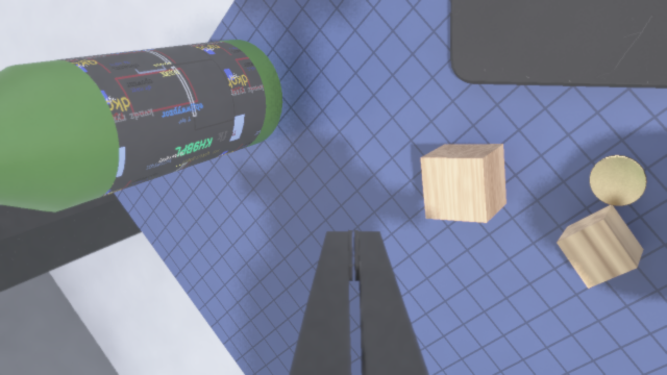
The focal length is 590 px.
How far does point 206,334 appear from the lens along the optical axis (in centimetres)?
183.5

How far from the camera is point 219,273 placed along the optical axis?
0.406m

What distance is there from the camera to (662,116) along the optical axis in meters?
0.235

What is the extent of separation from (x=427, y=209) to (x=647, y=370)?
0.121 m

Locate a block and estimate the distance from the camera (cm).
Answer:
[600, 247], 24.2 cm

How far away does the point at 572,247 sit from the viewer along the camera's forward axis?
248 mm

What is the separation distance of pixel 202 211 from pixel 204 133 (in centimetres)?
12.0

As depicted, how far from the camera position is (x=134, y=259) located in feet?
6.333

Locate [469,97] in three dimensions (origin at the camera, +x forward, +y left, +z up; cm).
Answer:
(27.5, -6.3, 4.2)

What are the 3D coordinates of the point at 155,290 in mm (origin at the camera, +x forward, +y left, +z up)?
(1914, 572, -331)

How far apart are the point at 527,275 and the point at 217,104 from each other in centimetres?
17.1

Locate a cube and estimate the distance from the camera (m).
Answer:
[464, 181], 0.257 m

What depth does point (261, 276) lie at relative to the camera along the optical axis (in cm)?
38.4

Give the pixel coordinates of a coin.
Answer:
[618, 180]

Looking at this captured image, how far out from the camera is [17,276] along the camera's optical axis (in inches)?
58.81

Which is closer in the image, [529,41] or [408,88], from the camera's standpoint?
[529,41]

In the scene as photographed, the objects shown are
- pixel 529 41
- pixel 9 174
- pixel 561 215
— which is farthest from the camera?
pixel 561 215

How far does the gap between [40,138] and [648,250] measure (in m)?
0.249

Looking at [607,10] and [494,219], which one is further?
[494,219]

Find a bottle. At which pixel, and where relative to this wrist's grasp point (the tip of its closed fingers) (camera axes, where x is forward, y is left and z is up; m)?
(128, 118), offset (0.074, 0.092, 0.044)

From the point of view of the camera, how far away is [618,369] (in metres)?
0.273
